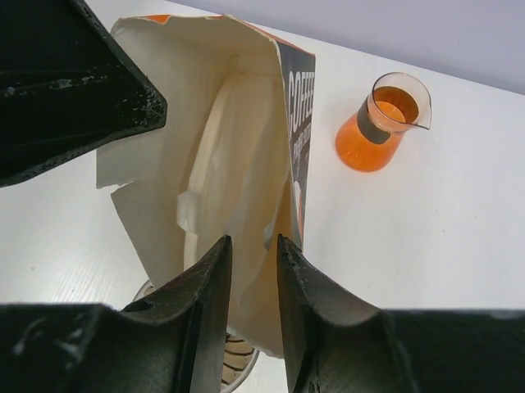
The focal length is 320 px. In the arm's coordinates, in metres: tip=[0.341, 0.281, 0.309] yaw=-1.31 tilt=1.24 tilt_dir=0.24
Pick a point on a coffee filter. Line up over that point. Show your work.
Coffee filter: at (217, 164)
Spot straight below the gripper: (253, 246)
Gap right in the image ≈ -0.018 m
Gap up in the image ≈ 0.035 m
Image right, in the arm's axes = (cos(yaw), sin(yaw)) = (cos(-1.31), sin(-1.31)) = (0.258, -0.966)
Image up, in the arm's axes = (-sin(yaw), cos(yaw)) = (0.966, 0.258)
Move = gap right × image right + gap up × image up = -0.018 × (0.258, -0.966) + 0.035 × (0.966, 0.258) = (0.029, 0.026) m
Goal = tip + move = (0.341, 0.281) + (0.029, 0.026) = (0.370, 0.307) m
Length of the move = √(0.029² + 0.026²) = 0.039 m
Lined up already (within 0.02 m)? 0.039 ≥ 0.02, so no
